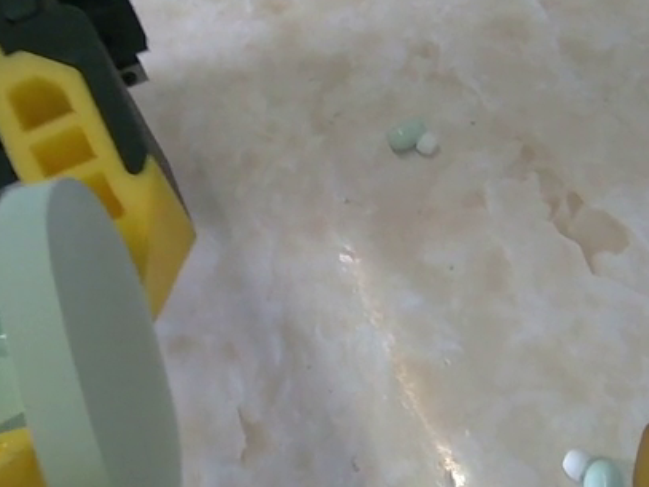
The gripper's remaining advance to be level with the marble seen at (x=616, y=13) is 316 millimeters.
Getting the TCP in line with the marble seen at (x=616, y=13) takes 155 millimeters to the right and 21 millimeters up.
